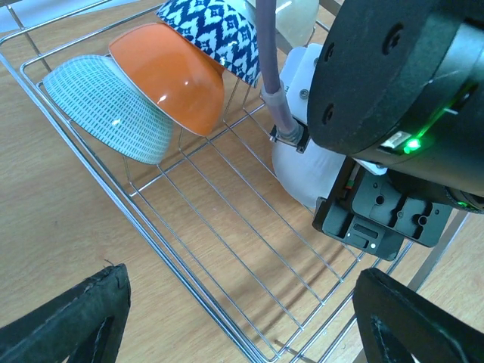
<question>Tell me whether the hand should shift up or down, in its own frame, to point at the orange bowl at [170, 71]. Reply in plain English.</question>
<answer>To aim directly at the orange bowl at [170, 71], the end effector must shift, in its own frame, up.</answer>
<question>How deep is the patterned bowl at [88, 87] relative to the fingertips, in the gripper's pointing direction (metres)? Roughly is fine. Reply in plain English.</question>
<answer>The along-axis distance from the fingertips to the patterned bowl at [88, 87] works out to 0.14 metres.</answer>
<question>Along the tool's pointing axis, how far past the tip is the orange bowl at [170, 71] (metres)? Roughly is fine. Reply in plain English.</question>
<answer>The approach depth from the fingertips to the orange bowl at [170, 71] is about 0.17 metres.</answer>
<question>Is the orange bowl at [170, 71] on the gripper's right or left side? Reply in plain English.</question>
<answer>To grasp the orange bowl at [170, 71], the jaws have to slide left.</answer>
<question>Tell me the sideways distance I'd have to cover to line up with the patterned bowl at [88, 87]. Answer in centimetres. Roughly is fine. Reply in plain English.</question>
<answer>Lining my fingers up with the patterned bowl at [88, 87] takes a sideways move of 11 centimetres to the left.</answer>
